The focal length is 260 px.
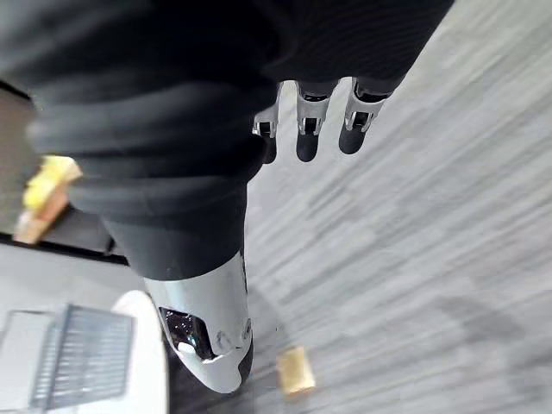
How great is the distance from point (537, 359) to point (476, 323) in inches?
3.96

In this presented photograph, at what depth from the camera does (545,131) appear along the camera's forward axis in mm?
518

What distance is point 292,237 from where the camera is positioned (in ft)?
3.21

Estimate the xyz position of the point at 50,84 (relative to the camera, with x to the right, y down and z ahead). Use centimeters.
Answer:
(-3.9, -2.4, 4.6)

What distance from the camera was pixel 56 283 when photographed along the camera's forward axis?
124.7cm

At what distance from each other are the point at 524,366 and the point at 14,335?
161.0cm

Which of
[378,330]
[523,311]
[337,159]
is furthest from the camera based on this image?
[337,159]

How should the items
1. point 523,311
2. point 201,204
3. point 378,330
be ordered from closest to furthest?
point 201,204 < point 523,311 < point 378,330

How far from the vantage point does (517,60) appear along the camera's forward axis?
594 mm

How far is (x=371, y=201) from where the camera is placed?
775 millimetres

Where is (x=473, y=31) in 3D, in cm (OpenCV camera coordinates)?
(55.5, -50.5, 69.8)

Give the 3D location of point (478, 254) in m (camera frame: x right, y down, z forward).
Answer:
(0.438, 0.079, 0.545)

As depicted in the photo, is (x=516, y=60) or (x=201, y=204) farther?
(x=516, y=60)

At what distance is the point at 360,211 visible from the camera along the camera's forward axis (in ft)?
2.59

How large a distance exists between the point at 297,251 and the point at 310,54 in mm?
895

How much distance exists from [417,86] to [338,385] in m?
0.88

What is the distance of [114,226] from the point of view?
0.07 meters

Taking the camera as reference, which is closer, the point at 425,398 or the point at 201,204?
the point at 201,204

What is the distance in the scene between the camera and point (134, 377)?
0.74 meters

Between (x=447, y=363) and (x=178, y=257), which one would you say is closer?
(x=178, y=257)

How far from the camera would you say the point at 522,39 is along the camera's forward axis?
599mm

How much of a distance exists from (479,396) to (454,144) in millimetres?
547

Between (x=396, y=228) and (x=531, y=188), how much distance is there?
273 millimetres
